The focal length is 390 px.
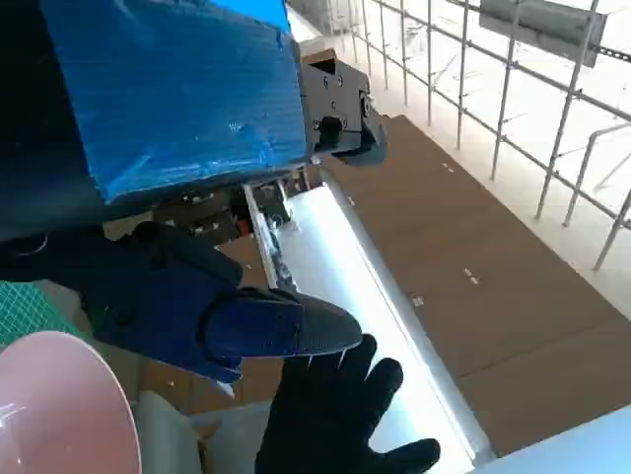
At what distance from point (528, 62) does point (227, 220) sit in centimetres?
245.6

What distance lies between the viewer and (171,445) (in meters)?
1.296

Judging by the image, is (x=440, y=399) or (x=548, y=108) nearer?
(x=440, y=399)

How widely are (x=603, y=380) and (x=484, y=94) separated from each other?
7.928 ft

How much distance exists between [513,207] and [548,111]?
2.306 ft

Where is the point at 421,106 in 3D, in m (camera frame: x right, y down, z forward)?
(1.076, -1.338, 3.868)

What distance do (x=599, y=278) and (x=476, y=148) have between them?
57.66 inches

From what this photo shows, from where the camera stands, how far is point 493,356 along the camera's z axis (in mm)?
1728

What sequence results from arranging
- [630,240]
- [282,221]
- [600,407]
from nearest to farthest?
1. [600,407]
2. [630,240]
3. [282,221]

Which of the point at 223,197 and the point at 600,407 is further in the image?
the point at 223,197

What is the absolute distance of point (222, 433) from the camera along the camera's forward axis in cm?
146.0

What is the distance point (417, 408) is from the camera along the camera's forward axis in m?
2.114

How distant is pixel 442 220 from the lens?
237.1cm

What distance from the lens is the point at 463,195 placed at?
8.146 ft

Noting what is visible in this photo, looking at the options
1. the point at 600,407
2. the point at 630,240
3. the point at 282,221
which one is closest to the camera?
the point at 600,407

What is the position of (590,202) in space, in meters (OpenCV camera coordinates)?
(1.795, -0.238, 2.491)

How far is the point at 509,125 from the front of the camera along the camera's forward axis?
3.015m

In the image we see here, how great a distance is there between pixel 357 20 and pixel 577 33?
2936 millimetres

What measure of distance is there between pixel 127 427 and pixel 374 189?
2.504 metres

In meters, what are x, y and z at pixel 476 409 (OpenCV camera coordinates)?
(0.678, 0.708, 1.602)

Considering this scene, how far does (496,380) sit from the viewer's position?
1657 millimetres

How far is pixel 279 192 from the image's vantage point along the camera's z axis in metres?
3.494

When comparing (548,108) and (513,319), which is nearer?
(513,319)
